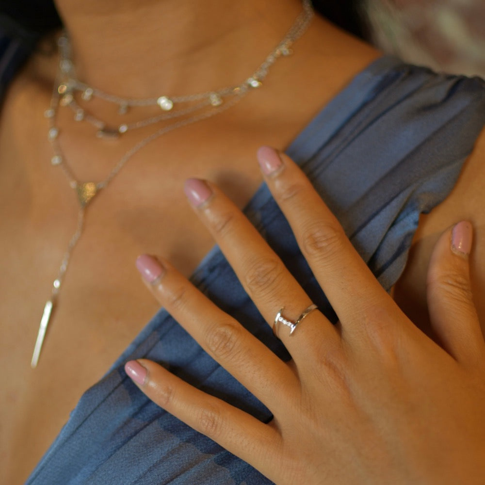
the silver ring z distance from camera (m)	0.273
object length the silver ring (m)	0.018
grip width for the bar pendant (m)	0.003
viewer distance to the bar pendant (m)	0.332
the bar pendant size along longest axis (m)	0.031
